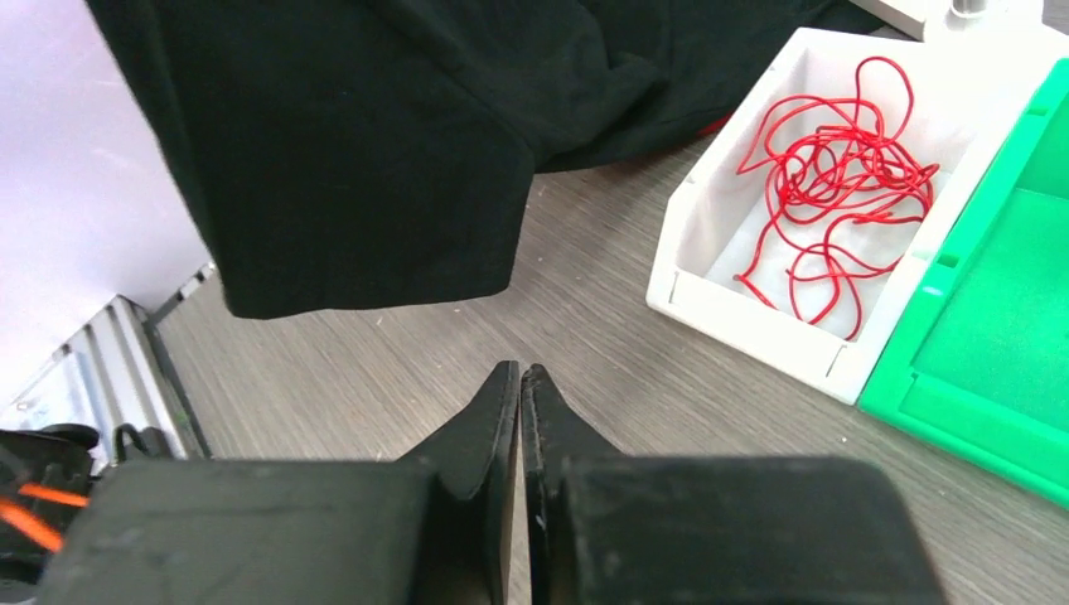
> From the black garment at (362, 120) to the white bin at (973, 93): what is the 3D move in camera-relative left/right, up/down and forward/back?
Right: 299 mm, up: 29 mm and forward: 44 mm.
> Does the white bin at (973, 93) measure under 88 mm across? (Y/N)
N.
